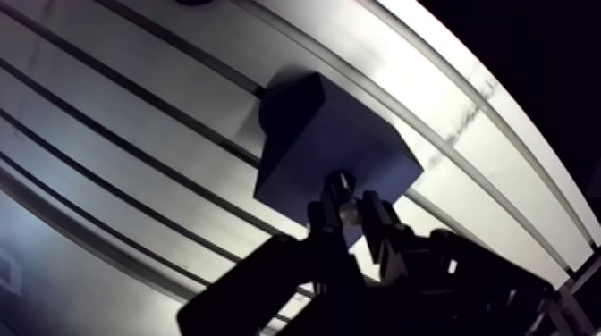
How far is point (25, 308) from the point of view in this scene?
372mm

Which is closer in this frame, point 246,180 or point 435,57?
point 435,57

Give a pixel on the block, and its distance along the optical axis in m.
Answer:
[331, 147], 0.188 m

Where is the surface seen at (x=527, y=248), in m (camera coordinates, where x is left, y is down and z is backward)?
(-0.275, 0.089, -0.317)

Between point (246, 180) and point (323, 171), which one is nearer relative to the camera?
point (323, 171)

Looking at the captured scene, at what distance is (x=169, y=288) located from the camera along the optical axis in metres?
0.34

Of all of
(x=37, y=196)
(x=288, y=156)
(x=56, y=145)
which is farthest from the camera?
(x=37, y=196)

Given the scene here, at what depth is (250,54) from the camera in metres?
0.23

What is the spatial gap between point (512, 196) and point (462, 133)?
0.10 metres

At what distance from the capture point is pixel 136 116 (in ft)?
0.84

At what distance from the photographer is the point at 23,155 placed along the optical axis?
27.2cm

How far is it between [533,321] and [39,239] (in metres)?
0.42

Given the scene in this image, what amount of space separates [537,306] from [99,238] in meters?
0.36

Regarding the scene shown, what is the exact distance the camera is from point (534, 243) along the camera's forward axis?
0.31 m

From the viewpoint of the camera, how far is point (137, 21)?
22.5 centimetres

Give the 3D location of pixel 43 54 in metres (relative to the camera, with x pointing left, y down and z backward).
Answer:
(0.210, -0.101, -0.227)

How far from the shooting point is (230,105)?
0.826ft

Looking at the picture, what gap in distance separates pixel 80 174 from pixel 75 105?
6.9cm

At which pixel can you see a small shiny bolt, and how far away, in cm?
(342, 189), 18.1 cm
